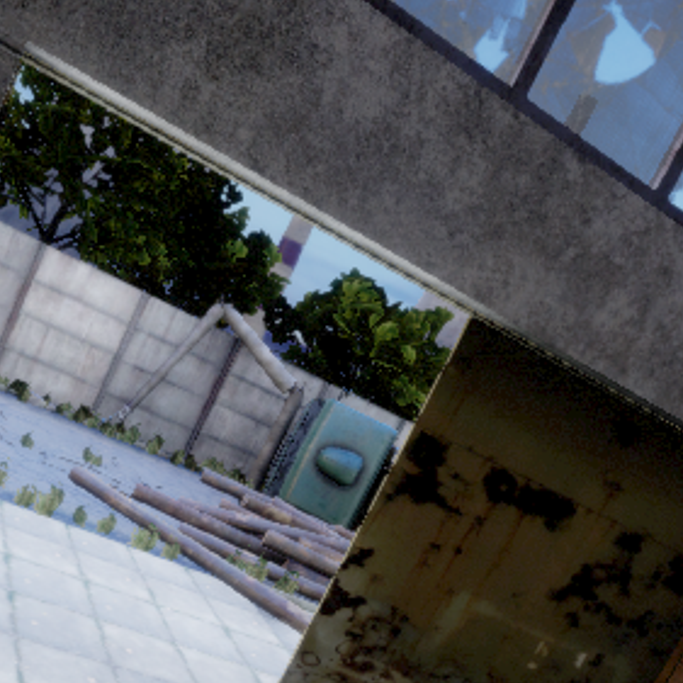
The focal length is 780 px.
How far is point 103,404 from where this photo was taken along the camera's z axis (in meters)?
20.2

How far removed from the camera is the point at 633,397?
5.20 m

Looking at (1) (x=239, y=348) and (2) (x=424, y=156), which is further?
(1) (x=239, y=348)

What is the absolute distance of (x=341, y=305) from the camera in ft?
88.5

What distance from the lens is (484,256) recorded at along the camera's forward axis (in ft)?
14.6

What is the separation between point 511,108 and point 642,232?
1097 mm

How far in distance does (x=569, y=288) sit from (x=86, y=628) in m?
5.66

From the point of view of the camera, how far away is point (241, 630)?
32.2 feet

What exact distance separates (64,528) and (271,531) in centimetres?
458

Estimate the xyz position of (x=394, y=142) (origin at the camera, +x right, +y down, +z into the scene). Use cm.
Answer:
(21, -94, 414)

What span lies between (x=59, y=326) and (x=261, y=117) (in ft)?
56.3

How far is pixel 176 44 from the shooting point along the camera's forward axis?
3.60 metres

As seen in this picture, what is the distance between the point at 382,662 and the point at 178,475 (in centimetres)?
1464

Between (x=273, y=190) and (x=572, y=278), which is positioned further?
(x=572, y=278)

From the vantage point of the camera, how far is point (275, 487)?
64.0 ft

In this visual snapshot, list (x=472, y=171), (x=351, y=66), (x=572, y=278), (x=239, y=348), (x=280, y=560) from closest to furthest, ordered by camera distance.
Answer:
(x=351, y=66) → (x=472, y=171) → (x=572, y=278) → (x=280, y=560) → (x=239, y=348)

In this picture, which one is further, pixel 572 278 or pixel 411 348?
pixel 411 348

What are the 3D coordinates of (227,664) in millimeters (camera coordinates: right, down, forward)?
(-1298, 3708, 8414)

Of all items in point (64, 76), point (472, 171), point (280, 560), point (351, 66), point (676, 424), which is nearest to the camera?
point (64, 76)

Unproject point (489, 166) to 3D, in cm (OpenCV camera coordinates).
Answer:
(69, -85, 439)

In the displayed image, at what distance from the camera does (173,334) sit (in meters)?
20.8

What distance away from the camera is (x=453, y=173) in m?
4.31

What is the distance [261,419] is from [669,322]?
17.7 m
